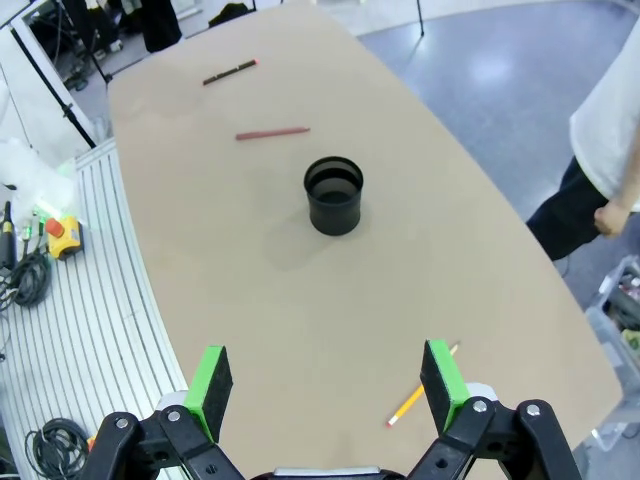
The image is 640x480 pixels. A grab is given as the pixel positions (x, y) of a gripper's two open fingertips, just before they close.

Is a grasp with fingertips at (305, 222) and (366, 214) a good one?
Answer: No

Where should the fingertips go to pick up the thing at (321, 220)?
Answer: [[304, 207], [364, 201]]

